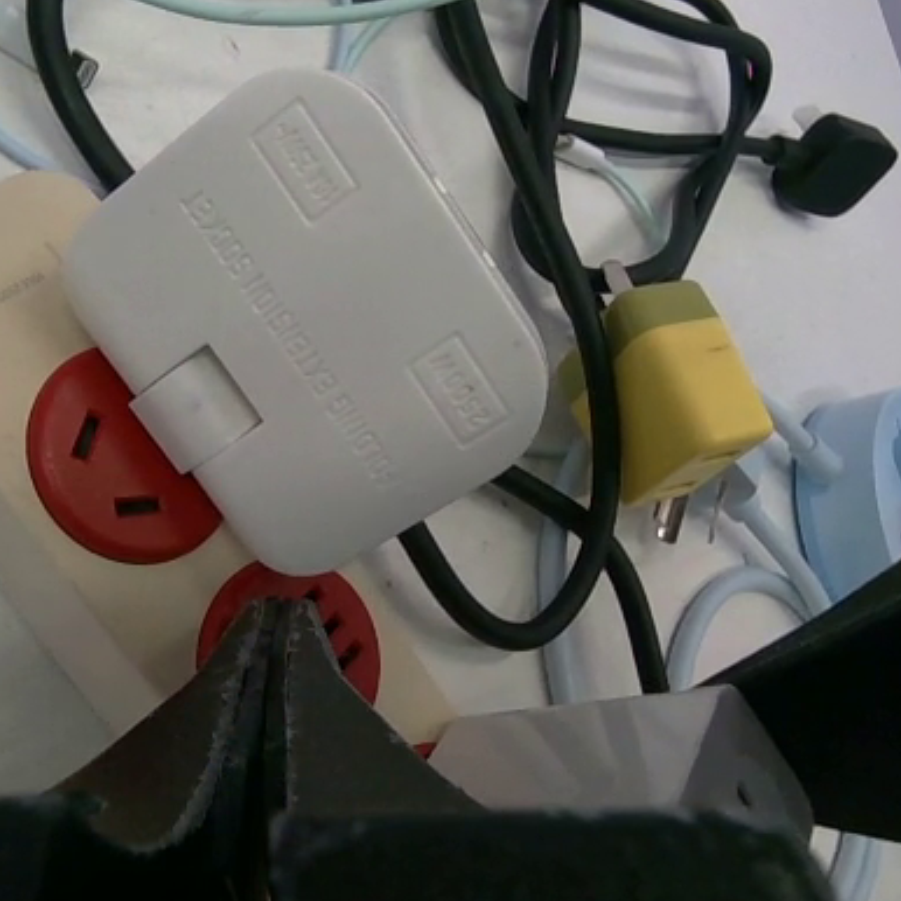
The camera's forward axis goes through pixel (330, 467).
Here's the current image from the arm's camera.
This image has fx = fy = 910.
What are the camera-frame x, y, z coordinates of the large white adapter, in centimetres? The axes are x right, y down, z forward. (-0.4, -1.8, 13.0)
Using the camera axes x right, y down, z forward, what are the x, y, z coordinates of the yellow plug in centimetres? (7.9, -2.1, 21.4)
